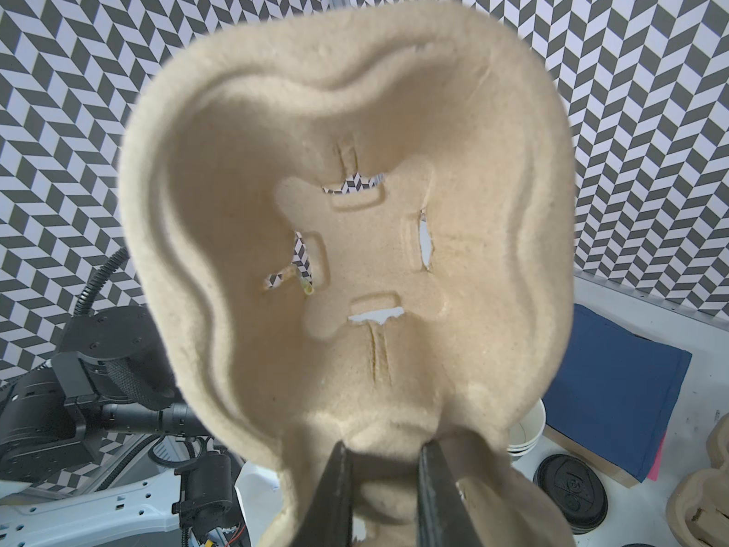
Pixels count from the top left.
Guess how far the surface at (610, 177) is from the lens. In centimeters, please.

51.8

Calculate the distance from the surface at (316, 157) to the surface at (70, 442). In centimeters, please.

33.0

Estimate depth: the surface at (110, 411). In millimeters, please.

264

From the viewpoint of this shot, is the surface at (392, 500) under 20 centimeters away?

Yes

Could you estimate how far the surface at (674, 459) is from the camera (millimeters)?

446

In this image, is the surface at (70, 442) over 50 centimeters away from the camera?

No

